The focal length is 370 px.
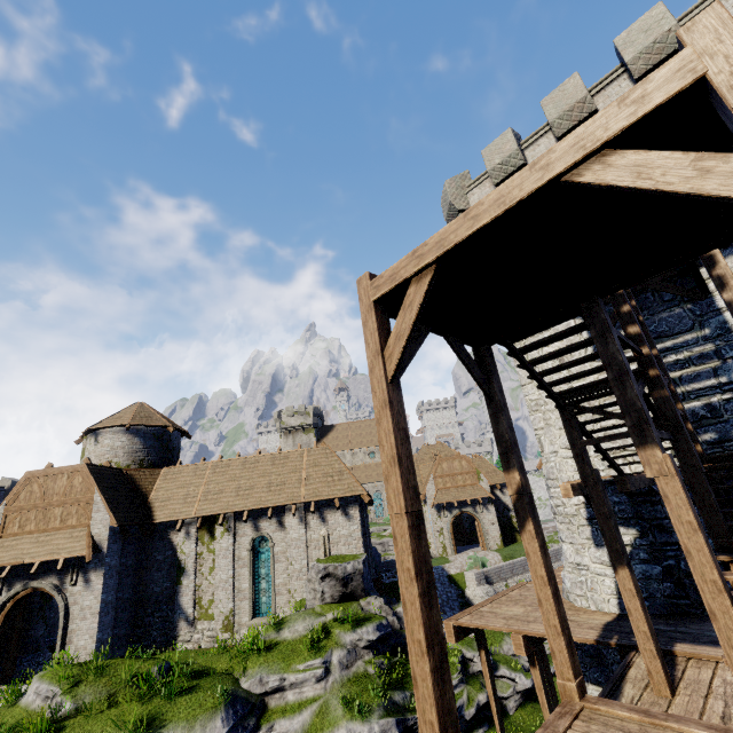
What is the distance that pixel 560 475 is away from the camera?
11.8 metres

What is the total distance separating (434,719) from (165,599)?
21.1 m

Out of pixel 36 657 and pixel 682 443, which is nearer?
pixel 682 443

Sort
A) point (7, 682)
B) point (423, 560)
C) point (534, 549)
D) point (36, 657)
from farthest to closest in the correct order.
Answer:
point (36, 657) → point (7, 682) → point (534, 549) → point (423, 560)

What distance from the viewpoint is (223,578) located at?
19.1 meters

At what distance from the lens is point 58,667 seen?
12.1m

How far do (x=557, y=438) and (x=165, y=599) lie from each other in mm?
20598

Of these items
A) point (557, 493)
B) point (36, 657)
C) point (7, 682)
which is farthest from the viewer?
point (36, 657)

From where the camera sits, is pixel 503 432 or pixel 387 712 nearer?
pixel 503 432

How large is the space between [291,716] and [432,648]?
11.8 metres

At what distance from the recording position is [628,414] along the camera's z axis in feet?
17.0

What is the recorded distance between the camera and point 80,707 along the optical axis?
1084 centimetres

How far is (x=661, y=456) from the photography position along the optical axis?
191 inches

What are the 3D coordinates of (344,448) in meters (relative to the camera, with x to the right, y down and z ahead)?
(-3.82, 14.01, 62.69)

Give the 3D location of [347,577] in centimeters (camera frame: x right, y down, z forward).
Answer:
(-84, 934, 1620)

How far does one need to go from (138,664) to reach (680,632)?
51.6 ft

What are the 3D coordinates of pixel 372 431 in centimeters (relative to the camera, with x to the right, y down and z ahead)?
(112, 1151, 6519)

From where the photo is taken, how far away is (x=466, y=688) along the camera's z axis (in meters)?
15.1

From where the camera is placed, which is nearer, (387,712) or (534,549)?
(534,549)

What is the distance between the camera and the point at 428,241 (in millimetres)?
4473

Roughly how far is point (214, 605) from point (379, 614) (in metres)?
8.75

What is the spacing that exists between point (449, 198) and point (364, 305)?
534 inches

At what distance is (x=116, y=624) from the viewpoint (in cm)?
1742
